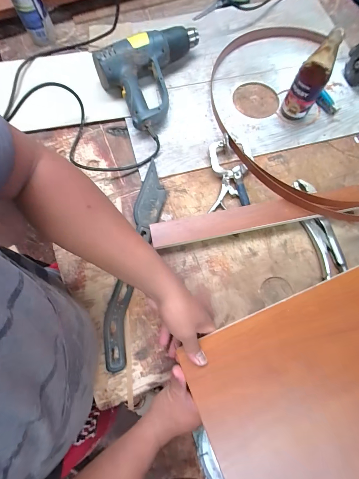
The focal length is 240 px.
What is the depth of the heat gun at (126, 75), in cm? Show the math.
Edge pixels: (93, 52), (188, 52)
Physical size across the line of sight ≈ 21.7 cm
Size in pixels = 188 − 93 = 95 px
Distance from the camera = focal length × physical size / size in pixels = 240 × 21.7 / 95 = 54.8 cm
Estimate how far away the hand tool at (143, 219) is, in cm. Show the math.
Edge pixels: (156, 170), (107, 371)
Physical size across the line of sight ≈ 39.5 cm
Size in pixels = √((156 − 107)² + (371 − 170)²) = 207 px
Distance from the camera = focal length × physical size / size in pixels = 240 × 39.5 / 207 = 45.8 cm
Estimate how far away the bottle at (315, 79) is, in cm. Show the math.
Edge pixels: (337, 28), (291, 119)
Physical size across the line of sight ≈ 21.0 cm
Size in pixels = √((337 − 291)² + (119 − 28)²) = 102 px
Distance from the camera = focal length × physical size / size in pixels = 240 × 21.0 / 102 = 49.4 cm
